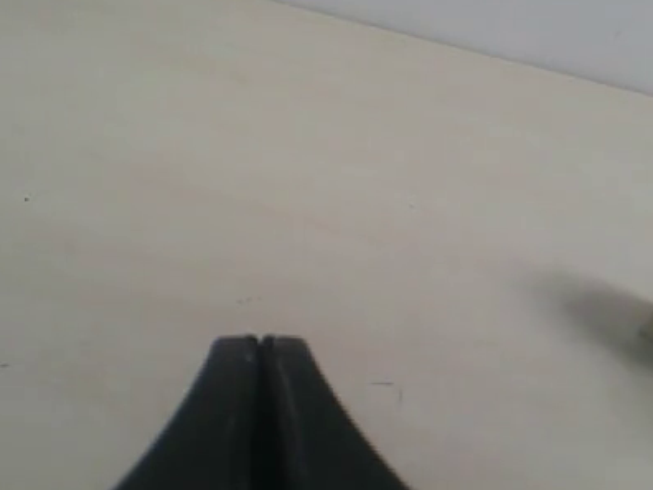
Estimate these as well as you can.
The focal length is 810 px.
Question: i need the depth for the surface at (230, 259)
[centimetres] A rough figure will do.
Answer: 41 centimetres.

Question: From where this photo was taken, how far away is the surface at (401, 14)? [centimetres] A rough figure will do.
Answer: 66 centimetres.

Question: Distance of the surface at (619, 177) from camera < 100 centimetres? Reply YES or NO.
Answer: YES.

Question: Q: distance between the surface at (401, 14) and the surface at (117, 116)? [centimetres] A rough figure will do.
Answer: 28 centimetres.

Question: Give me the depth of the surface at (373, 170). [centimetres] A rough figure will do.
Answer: 50 centimetres.

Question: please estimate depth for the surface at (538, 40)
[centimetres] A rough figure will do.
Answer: 66 centimetres.

